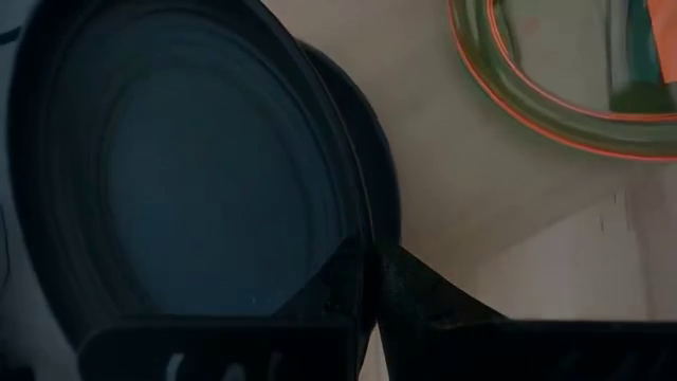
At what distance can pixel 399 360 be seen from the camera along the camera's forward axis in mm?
75

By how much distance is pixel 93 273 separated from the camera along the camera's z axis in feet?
0.529

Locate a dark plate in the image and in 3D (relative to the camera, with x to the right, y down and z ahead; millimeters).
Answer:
(190,159), at (-65, -15, 149)

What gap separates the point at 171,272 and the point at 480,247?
0.139 metres

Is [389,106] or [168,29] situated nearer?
[168,29]

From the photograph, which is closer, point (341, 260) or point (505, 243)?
point (341, 260)

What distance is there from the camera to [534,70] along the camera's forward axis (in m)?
0.141

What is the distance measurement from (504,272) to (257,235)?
11.5 cm

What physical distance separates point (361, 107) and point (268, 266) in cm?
7.5

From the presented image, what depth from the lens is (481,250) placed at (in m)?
0.153

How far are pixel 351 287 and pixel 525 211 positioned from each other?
0.358ft

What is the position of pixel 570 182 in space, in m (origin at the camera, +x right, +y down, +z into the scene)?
(0.096, -0.005, 0.141)

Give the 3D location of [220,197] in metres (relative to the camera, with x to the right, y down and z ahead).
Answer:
(-0.051, 0.001, 0.146)

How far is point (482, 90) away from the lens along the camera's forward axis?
0.504ft

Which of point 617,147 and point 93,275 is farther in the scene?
point 93,275

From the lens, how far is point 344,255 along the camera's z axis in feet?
0.290

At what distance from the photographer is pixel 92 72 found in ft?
0.497

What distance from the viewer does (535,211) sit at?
145 millimetres
